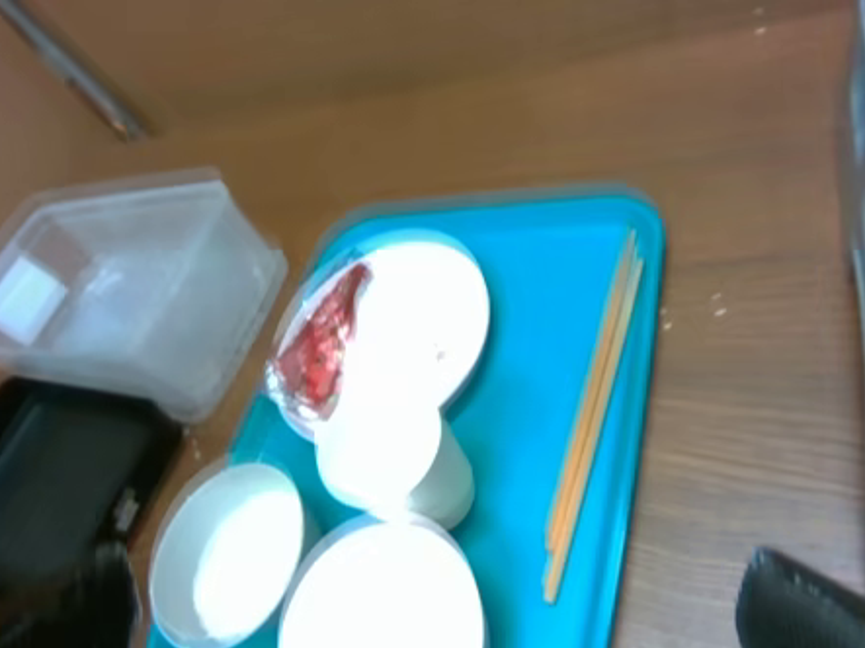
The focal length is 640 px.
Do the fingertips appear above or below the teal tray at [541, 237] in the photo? The fingertips appear below the teal tray at [541, 237] in the photo.
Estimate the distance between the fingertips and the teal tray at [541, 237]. The gap from the gripper tips to the teal tray at [541, 237] is around 0.434 meters.
